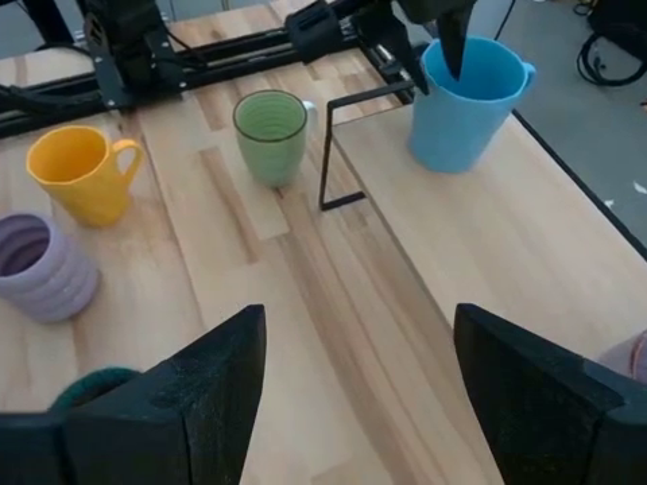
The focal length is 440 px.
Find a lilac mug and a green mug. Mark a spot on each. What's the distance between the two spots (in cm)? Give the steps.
Lilac mug: pixel (28, 274), depth ~ 40.6 cm
Green mug: pixel (271, 115), depth ~ 55.4 cm
Difference in the image plane ~ 28.4 cm
Depth difference = 55.4 - 40.6 = 14.8 cm
Distance = sqrt(difference in the image plane**2 + depth difference**2) = sqrt(28.4**2 + 14.8**2) = 32.0 cm
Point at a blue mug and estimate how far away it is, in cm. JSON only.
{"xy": [460, 115], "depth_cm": 36.3}
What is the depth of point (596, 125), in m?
1.915
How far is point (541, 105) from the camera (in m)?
1.975
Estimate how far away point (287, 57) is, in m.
0.729
